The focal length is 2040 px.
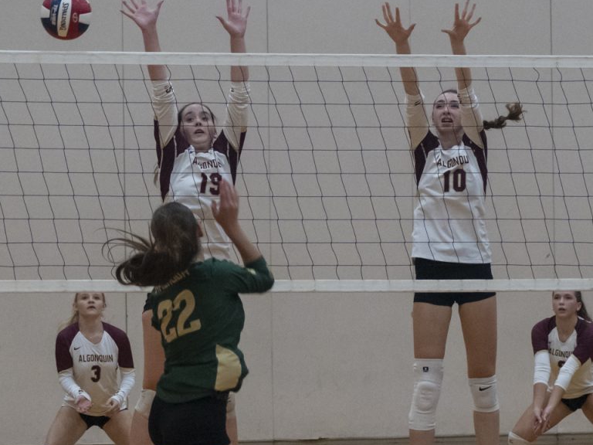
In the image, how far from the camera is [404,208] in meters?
16.6

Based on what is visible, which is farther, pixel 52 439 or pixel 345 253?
pixel 345 253

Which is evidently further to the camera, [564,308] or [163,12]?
[163,12]

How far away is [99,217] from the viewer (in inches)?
640

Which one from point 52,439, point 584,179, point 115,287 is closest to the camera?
point 115,287

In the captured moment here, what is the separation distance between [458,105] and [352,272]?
234 inches

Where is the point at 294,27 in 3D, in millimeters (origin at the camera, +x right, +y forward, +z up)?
(-16, 16638, 1589)

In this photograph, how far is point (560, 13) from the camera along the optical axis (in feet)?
55.3

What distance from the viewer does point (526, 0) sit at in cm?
1683

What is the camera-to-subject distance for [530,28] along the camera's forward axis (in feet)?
55.2

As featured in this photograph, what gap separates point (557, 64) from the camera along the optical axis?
9.72 m

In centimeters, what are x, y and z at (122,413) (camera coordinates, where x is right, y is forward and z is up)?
(-104, 1230, -115)

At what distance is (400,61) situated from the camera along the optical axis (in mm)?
9600

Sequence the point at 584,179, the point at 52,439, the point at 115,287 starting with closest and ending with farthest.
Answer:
the point at 115,287 → the point at 52,439 → the point at 584,179

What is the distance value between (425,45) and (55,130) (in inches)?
121

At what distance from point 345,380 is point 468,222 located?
6446mm

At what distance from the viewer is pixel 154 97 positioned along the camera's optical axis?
9.84 meters

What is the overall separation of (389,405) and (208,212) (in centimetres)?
714

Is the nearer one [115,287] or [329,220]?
[115,287]

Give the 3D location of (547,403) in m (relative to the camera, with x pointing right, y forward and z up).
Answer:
(1.42, 11.52, -1.02)

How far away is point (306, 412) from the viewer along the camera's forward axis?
16478 mm

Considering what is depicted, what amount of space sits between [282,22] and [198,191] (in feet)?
23.3

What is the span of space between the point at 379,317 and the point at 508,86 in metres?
2.16
